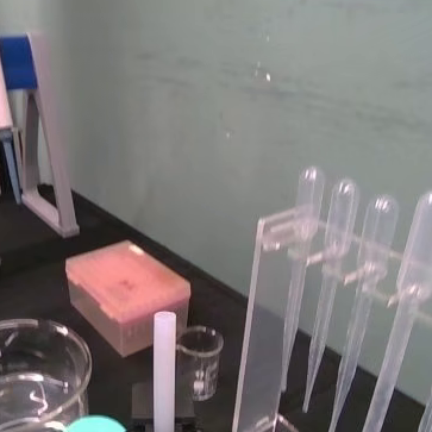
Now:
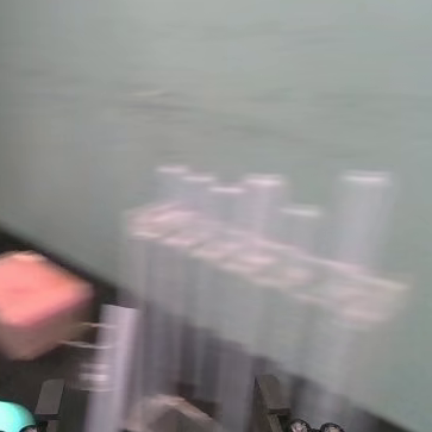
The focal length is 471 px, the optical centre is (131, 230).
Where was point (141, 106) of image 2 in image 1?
[255, 93]
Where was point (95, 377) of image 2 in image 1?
[191, 384]
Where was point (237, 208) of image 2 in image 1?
[383, 226]
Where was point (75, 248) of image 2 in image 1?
[176, 236]
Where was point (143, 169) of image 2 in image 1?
[253, 160]
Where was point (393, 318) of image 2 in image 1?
out of view
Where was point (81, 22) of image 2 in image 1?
[196, 3]
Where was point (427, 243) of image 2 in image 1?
out of view
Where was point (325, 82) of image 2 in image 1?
out of view
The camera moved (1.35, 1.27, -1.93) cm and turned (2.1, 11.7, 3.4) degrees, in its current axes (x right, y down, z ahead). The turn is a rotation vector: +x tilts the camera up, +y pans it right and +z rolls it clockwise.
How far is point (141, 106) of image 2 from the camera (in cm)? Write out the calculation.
Match in image 1: (255, 93)
Lens distortion: small
Corrected for the turn = (255, 93) rotated by (-2.1, -11.7, -3.4) degrees = (148, 111)
Disparity in x = 148 − 141 = 7 px, too small to triangulate
Estimated depth ≈ 84.4 cm
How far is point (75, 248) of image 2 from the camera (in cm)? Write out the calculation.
Match in image 1: (176, 236)
Lens distortion: small
Corrected for the turn = (176, 236) rotated by (-2.1, -11.7, -3.4) degrees = (80, 254)
Disparity in y = 254 − 248 = 6 px, too small to triangulate
Estimated depth ≈ 111.8 cm
